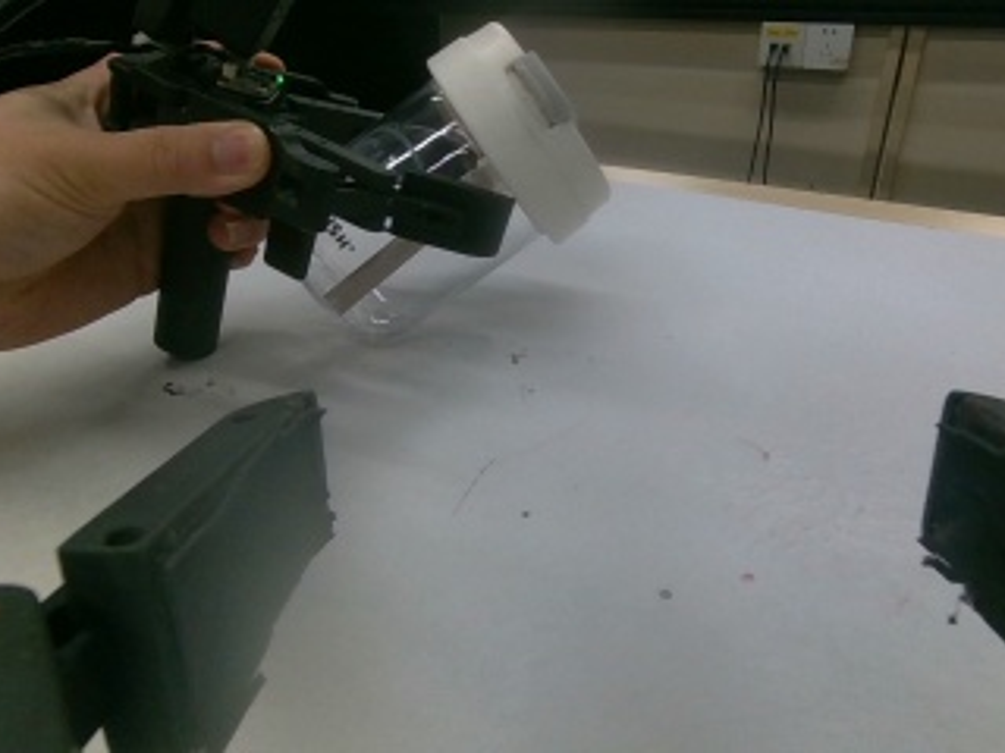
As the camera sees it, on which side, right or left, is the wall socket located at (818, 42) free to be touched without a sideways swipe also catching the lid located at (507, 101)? right
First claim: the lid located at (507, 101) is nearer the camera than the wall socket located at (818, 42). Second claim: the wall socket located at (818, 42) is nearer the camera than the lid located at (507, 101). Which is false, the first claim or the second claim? the second claim
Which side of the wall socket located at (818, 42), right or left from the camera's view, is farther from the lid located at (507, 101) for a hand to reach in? right
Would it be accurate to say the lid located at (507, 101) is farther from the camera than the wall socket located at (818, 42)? no
